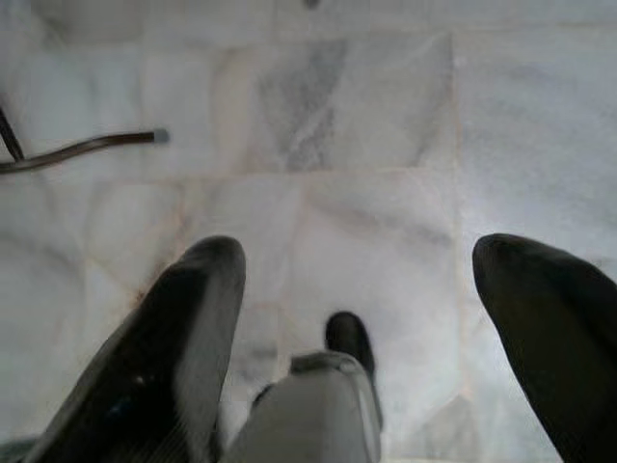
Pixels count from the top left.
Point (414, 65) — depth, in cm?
66.9 centimetres
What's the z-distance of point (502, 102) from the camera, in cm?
63.4 centimetres
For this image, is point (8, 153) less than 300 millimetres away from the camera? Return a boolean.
false
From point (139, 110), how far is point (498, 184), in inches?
27.7 inches
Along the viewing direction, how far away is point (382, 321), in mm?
622 millimetres
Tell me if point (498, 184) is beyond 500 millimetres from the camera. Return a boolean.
true
